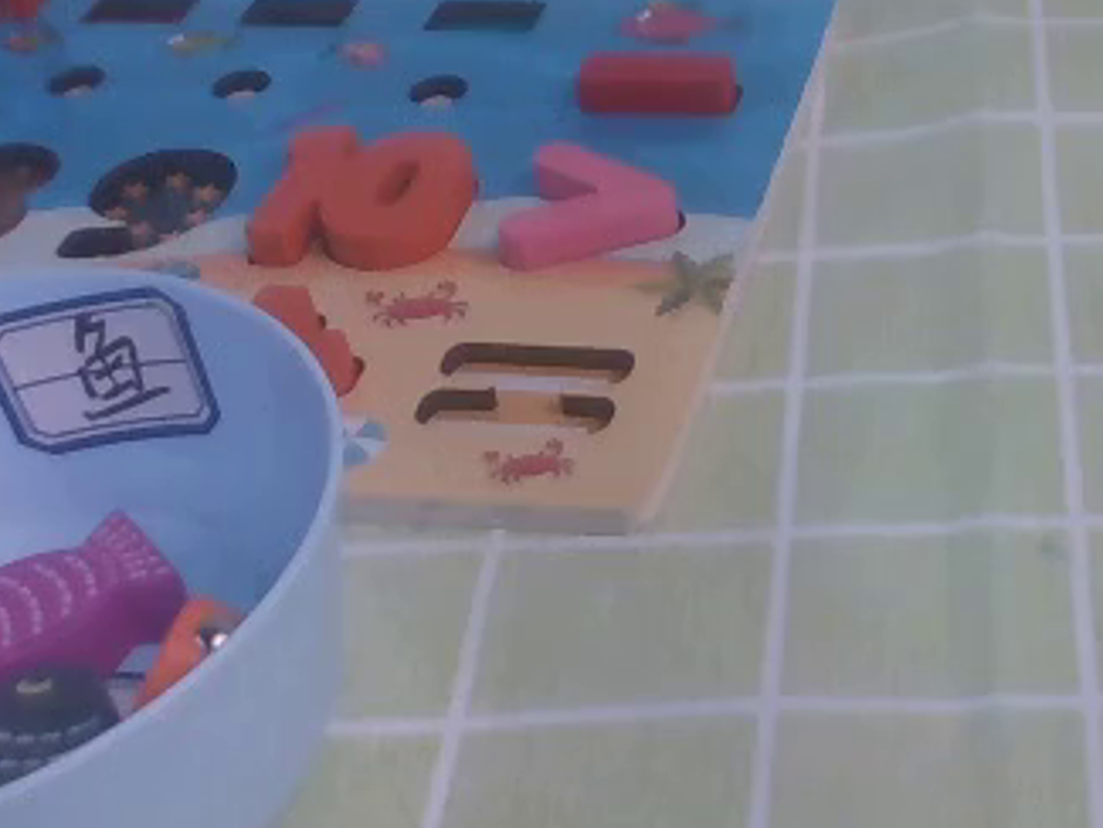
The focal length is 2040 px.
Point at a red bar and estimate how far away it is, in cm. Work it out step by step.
Position in the image: (656, 79)
Edges: (575, 84), (738, 84)
Size in pixels = 738 − 575 = 163 px
Physical size ≈ 3.4 cm
Distance = focal length × physical size ÷ size in pixels = 2040 × 3.4 ÷ 163 = 42.6 cm
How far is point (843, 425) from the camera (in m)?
0.353
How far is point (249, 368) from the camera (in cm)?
32.2
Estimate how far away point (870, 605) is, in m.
0.320
